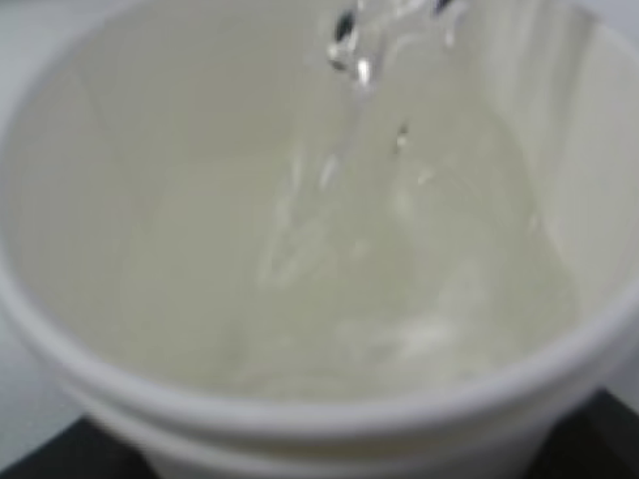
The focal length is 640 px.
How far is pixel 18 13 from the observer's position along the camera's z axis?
1.115ft

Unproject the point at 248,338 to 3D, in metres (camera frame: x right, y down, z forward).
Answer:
(-0.015, 0.021, 0.139)

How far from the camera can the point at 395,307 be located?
5.46 inches

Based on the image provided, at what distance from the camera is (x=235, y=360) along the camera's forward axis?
138 millimetres

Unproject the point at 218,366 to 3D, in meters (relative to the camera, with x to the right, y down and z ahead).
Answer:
(-0.021, 0.026, 0.135)

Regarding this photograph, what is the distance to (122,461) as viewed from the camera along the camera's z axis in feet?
0.259

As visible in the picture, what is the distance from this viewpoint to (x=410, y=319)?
13.8 cm

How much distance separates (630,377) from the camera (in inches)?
6.05

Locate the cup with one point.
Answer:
(329, 272)

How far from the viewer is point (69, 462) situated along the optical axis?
78 millimetres

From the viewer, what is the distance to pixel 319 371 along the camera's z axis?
0.143 meters
